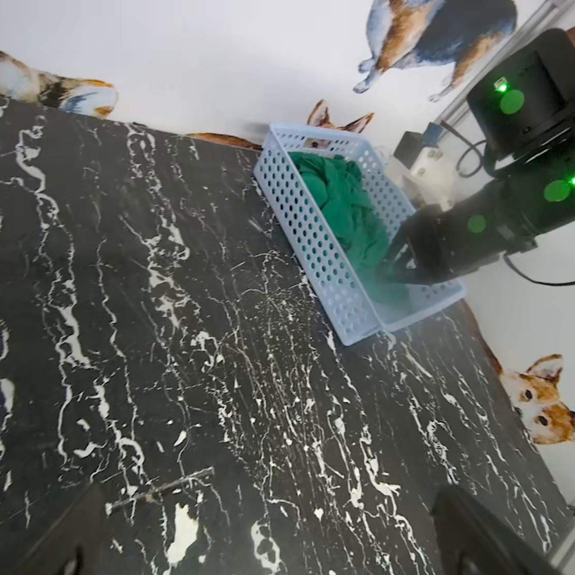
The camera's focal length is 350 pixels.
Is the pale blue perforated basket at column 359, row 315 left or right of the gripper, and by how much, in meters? Right by 0.117 metres.
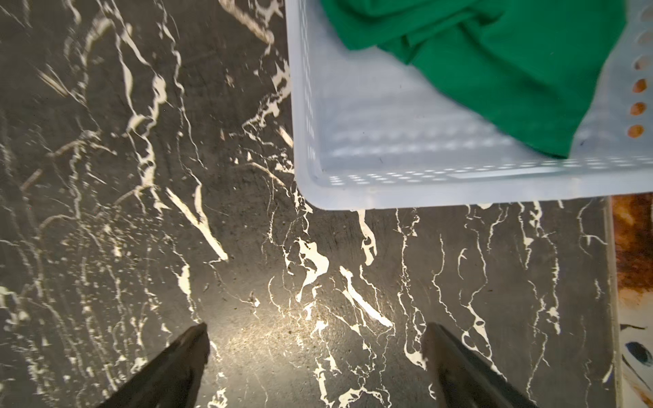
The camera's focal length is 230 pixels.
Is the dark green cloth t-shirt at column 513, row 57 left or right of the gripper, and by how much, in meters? Right by 0.150 metres.
